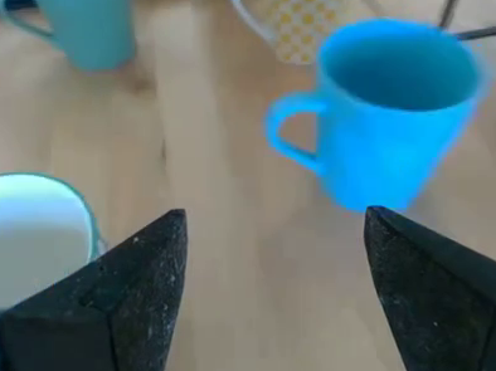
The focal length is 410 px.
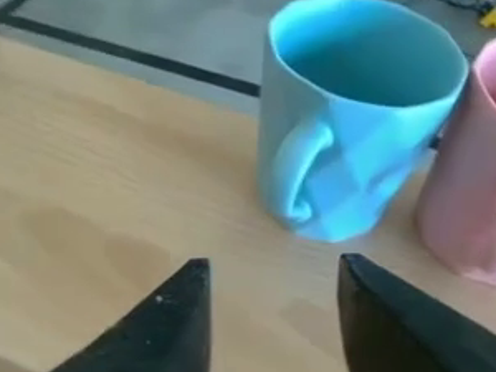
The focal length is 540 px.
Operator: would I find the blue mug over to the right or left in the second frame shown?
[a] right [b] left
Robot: [a] right
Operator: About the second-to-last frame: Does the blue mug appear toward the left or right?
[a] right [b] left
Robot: [a] right
